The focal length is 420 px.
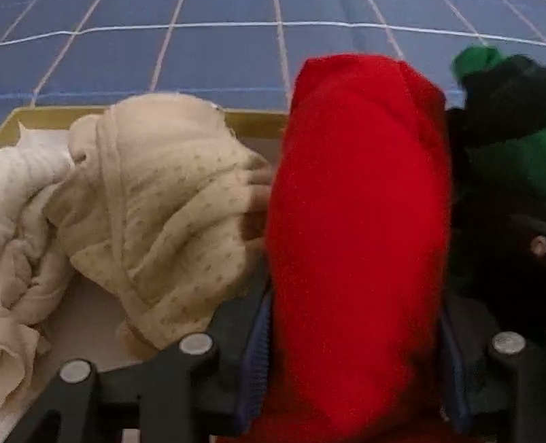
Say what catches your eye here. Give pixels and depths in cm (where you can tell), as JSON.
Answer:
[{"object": "shallow drawer tray", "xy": [1, 132]}, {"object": "bundled red underwear", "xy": [358, 234], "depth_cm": 9.6}, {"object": "beige garment", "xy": [161, 200], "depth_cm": 12.3}]

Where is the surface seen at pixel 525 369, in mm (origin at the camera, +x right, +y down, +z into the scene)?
(47, 32, 67)

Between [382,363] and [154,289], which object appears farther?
[154,289]

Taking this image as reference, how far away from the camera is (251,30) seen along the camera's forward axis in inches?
11.42

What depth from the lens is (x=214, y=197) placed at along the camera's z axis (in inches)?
4.74

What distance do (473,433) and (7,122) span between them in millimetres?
235

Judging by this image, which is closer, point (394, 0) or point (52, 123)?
point (52, 123)

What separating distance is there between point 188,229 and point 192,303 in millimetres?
21

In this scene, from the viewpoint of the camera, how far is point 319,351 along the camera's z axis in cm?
9.2

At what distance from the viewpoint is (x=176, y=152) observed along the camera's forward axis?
0.128 meters

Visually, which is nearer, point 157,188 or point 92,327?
point 157,188

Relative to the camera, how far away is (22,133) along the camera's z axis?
0.641 ft

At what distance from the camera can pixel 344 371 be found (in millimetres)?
89

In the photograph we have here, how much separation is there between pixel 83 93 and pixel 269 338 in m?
0.216

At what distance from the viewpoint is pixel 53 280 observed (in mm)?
142

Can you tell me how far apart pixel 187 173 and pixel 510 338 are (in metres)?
0.098

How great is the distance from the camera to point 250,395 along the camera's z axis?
8.2 centimetres

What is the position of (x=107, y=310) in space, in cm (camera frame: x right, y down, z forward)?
(-6.8, 3.7, 15.7)
